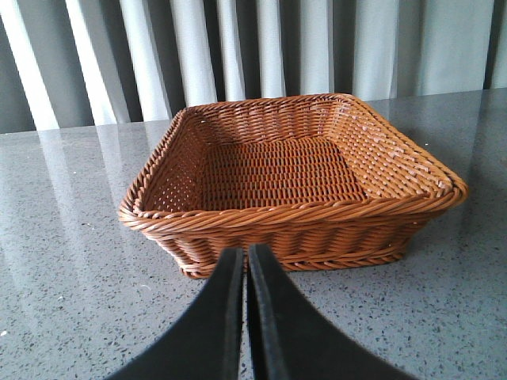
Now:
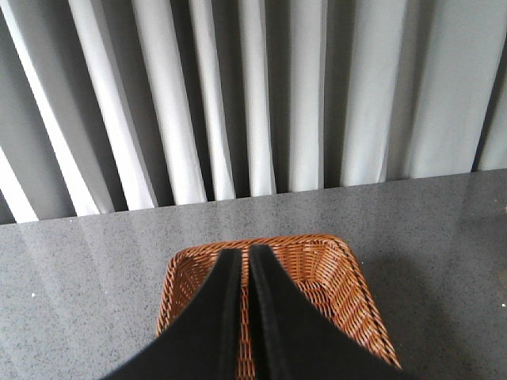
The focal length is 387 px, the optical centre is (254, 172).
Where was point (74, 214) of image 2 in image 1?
[92, 124]
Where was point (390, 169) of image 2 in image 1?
[400, 86]
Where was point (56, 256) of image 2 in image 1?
[72, 143]
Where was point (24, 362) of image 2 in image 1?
[33, 192]
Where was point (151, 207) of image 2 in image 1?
[165, 118]
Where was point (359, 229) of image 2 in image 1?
hidden
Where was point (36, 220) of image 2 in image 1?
[56, 128]
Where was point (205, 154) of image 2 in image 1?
[218, 65]
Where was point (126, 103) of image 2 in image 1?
[145, 2]
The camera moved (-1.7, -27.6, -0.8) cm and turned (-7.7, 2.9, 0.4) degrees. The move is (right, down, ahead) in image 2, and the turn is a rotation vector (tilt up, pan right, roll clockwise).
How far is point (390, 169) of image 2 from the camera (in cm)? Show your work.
Same point in image 1: (400, 86)
Lens distortion: small
Without the rotation = (400, 86) rotated by (7.7, -2.9, -0.4) degrees = (383, 30)
Disparity in y = 30 - 169 = -139 px
Pixels from centre = 30 - 172 = -142 px
Depth = (focal length * move down - pixels from centre * move ahead) / disparity = (387 * (-27.6) - (-142) * (-0.8)) / (-139) = (-10681.2 - 113.6) / (-139) = -10794.8 / (-139) = 77.7 cm
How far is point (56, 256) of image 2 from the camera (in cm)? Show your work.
Same point in image 1: (72, 143)
Lens distortion: small
Without the rotation = (72, 143) rotated by (7.7, -2.9, -0.4) degrees = (43, 90)
Disparity in y = 90 - 256 = -166 px
Pixels from centre = 90 - 172 = -82 px
Depth = (focal length * move down - pixels from centre * move ahead) / disparity = (387 * (-27.6) - (-82) * (-0.8)) / (-166) = (-10681.2 - 65.6) / (-166) = -10746.8 / (-166) = 64.7 cm
